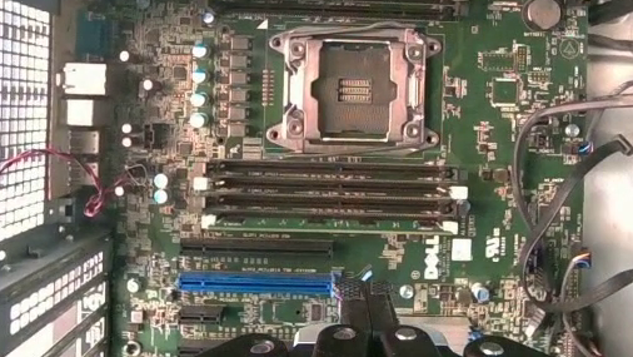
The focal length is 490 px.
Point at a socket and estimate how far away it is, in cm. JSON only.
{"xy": [349, 89], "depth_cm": 29.9}
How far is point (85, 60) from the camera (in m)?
0.286
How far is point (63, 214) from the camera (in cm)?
27.1
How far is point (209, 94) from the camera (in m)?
0.299
